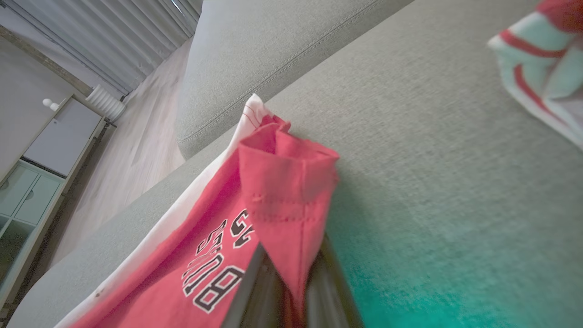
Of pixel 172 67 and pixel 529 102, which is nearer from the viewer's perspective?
pixel 529 102

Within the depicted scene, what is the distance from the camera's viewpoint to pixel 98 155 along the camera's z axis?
2.27 m

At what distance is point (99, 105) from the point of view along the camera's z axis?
2491 mm

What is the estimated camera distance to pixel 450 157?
103mm

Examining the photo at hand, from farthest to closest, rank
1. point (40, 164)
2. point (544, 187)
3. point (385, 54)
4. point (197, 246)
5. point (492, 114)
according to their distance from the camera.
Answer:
point (40, 164) → point (385, 54) → point (197, 246) → point (492, 114) → point (544, 187)

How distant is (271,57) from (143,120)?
6.925 feet

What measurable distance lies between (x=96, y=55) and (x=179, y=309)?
13.237 feet

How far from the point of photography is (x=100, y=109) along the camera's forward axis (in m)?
2.50

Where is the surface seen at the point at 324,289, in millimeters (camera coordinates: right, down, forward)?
(9, 29, 59)

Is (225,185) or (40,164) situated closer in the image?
(225,185)

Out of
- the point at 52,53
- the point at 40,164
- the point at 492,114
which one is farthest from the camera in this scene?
the point at 52,53

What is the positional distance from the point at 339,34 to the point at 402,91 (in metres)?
0.25

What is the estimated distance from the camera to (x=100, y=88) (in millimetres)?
2512

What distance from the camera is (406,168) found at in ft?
0.36

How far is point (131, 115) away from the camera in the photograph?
7.779 feet

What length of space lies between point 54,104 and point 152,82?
0.98 m

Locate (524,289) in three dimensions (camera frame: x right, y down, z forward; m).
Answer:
(0.076, 0.035, 0.069)

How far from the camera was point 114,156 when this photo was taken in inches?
75.12

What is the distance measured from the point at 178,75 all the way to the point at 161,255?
98.29 inches

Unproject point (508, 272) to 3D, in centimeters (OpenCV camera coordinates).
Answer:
(7.4, 3.1, 7.3)

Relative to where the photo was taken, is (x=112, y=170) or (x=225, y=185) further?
(x=112, y=170)

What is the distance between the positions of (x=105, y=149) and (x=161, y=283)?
2.85m

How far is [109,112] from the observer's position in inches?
101.07
